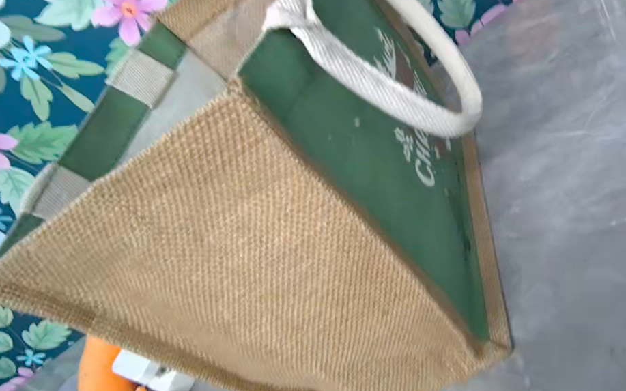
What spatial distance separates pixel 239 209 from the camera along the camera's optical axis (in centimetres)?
20.0

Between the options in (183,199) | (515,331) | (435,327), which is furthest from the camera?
(515,331)

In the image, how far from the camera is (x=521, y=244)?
1.081 feet

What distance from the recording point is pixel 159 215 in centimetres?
20.8

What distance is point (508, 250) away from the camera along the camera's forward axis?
336 mm

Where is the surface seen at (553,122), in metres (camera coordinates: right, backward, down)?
(0.216, -0.375, -0.062)

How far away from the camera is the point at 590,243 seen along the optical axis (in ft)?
0.95

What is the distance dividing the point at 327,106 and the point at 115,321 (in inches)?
5.99

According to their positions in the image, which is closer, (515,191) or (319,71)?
(319,71)

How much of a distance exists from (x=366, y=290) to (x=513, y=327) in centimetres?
14.0

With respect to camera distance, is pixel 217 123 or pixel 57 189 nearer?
pixel 217 123

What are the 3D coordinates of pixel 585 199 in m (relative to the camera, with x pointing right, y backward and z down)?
(0.207, -0.312, 0.003)

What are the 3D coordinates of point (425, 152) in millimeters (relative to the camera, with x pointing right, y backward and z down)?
(78, -304, -28)

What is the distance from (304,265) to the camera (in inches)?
8.48

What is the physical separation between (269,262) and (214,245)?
0.02 meters

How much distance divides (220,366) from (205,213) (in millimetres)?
128

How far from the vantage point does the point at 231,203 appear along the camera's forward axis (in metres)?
0.20

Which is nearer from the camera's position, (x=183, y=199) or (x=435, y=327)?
(x=183, y=199)

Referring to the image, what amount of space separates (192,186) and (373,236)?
7.5 cm

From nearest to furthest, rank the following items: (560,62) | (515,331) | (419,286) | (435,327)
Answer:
(419,286) < (435,327) < (515,331) < (560,62)

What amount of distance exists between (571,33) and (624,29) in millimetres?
55

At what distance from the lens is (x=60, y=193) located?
12.75 inches

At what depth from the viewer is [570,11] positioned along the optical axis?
0.44m
